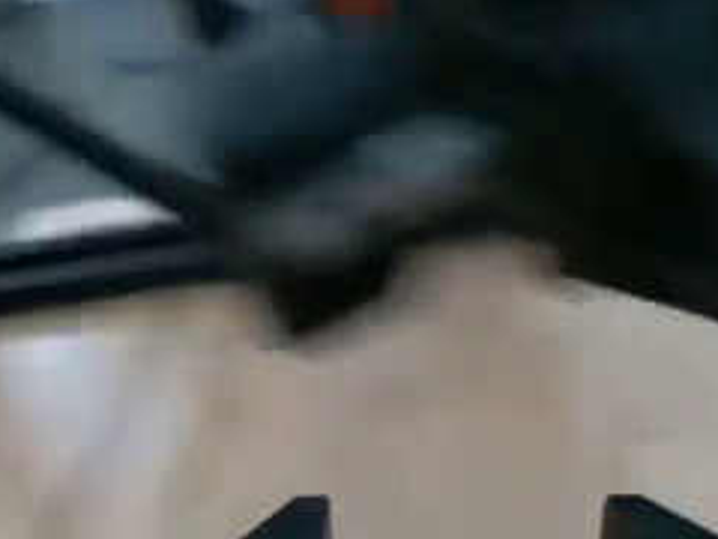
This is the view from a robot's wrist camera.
Of the pair the spot at pixel [563, 199] and the spot at pixel [7, 238], the one farther out is the spot at pixel [7, 238].
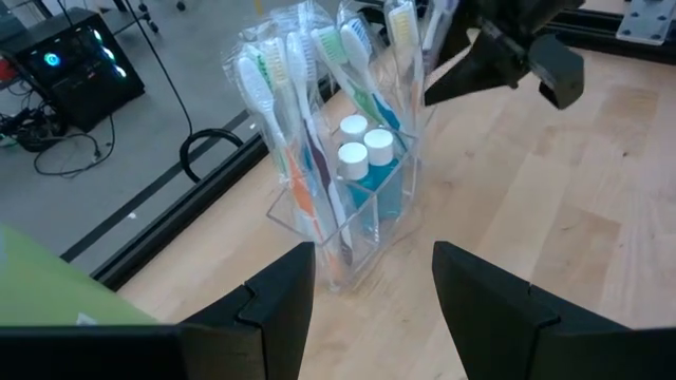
Of the pair the spot at pixel [90, 210] and the spot at pixel [206, 75], the one farther out is the spot at pixel [206, 75].
